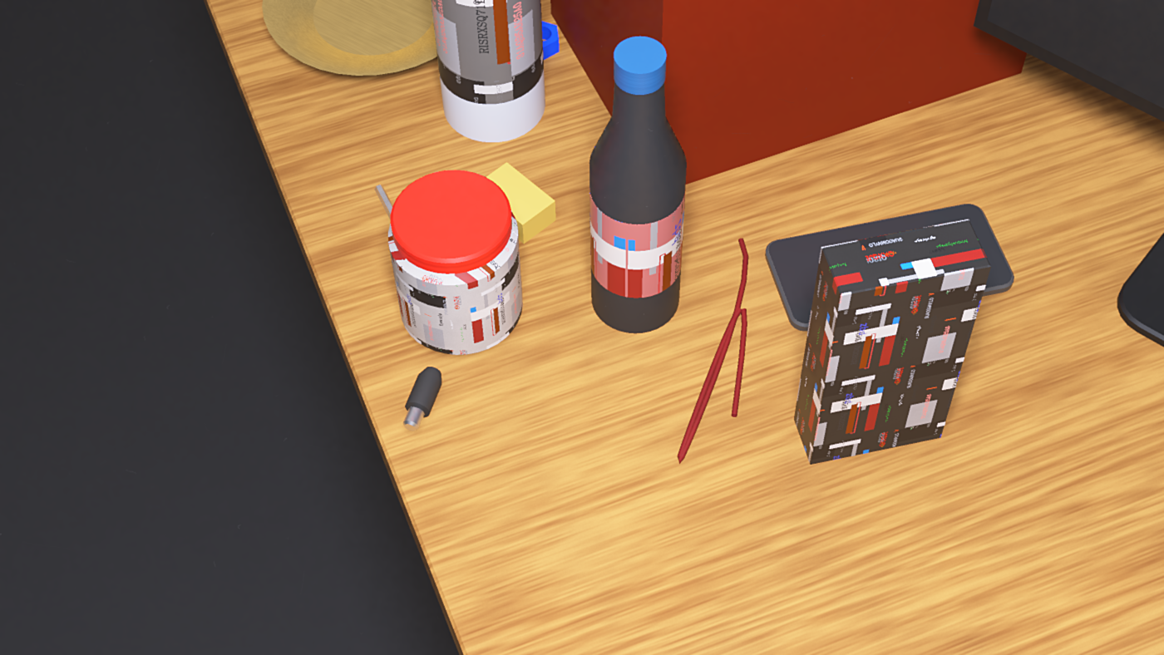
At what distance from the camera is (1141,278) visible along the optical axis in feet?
3.779

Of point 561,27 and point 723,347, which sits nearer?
point 723,347

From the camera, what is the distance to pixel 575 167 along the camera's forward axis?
4.036 ft

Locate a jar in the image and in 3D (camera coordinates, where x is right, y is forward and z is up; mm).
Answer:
(456,262), at (-78, 1053, 40)

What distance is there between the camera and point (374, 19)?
131.6cm

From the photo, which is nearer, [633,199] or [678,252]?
[633,199]

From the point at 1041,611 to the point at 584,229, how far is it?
0.404m

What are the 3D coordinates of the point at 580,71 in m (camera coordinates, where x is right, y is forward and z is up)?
(-0.001, 1.287, 0.194)

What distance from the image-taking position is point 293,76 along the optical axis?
128.8cm

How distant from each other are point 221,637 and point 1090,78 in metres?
1.062

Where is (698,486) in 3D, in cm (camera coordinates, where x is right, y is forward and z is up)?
(7.4, 107.2, -10.0)

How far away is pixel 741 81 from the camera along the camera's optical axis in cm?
115.5

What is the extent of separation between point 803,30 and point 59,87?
136.2 cm

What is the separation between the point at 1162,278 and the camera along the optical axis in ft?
3.777

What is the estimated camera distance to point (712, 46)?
1116 mm

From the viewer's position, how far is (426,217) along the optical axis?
1072 mm

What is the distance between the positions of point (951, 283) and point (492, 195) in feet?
0.984

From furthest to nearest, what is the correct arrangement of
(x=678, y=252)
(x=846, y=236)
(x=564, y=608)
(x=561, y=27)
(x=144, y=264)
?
1. (x=144, y=264)
2. (x=561, y=27)
3. (x=846, y=236)
4. (x=678, y=252)
5. (x=564, y=608)
